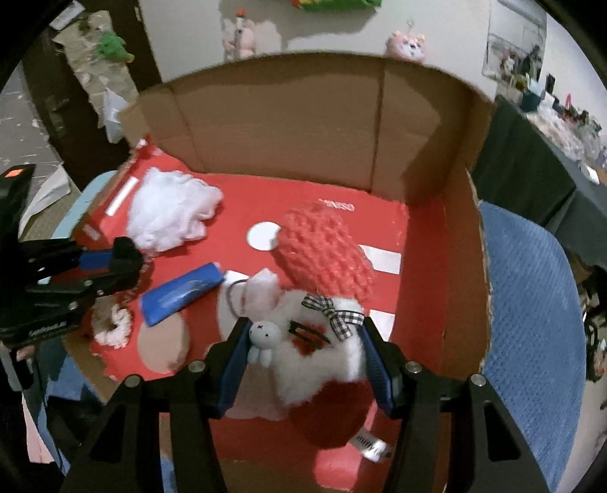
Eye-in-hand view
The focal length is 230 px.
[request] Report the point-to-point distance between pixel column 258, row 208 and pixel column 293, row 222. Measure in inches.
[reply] 3.7
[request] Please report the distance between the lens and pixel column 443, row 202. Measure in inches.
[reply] 6.9
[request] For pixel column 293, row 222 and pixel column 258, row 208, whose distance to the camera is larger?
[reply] pixel column 258, row 208
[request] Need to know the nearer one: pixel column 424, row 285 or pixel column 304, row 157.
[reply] pixel column 424, row 285
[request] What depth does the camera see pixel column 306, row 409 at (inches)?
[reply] 5.2
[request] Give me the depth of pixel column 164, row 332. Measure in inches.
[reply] 6.0
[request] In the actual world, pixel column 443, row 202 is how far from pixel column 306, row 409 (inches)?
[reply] 7.8
